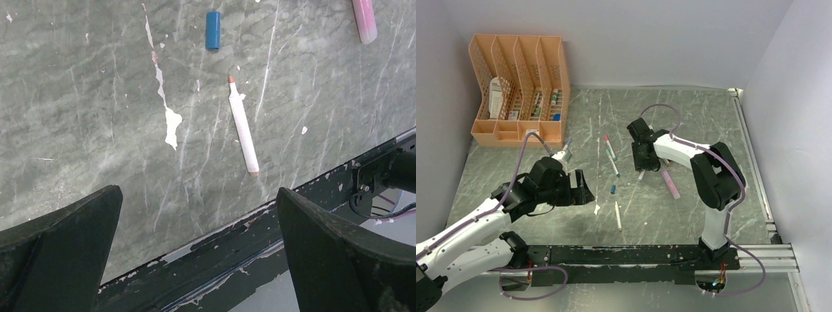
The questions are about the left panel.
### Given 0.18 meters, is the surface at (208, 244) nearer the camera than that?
no

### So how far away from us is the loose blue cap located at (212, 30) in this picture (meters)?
~0.249 meters

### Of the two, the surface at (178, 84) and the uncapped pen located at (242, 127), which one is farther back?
the uncapped pen located at (242, 127)

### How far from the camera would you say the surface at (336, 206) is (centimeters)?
~41.8 centimeters

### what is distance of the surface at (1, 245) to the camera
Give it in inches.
~2.7 inches

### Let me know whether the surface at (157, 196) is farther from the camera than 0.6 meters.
no

